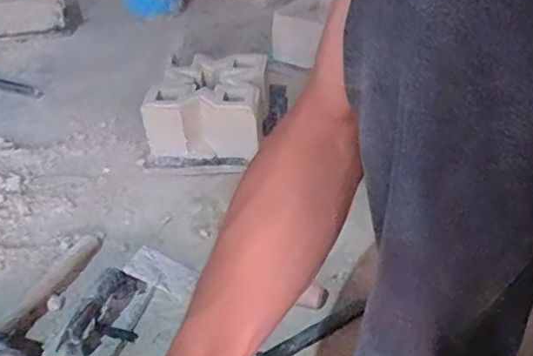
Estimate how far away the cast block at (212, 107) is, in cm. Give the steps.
Edge pixels: (140, 107), (268, 107)
Physical span ≈ 24.1 cm
Span in pixels = 268 - 140 = 128 px
Focal length ≈ 540 px
Distance from the camera = focal length · physical span / span in pixels = 540 · 24.1 / 128 = 101.7 cm
